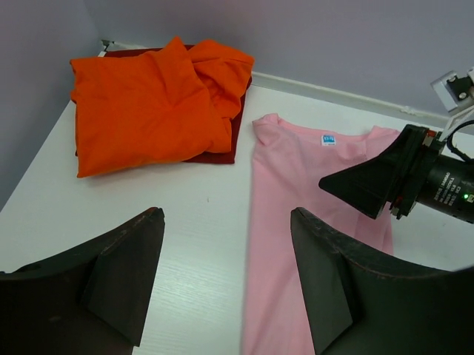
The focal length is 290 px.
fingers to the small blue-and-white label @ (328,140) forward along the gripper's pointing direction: 28.2 cm
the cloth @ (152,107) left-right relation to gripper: left
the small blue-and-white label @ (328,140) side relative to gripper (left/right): right
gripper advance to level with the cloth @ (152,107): 28.0 cm
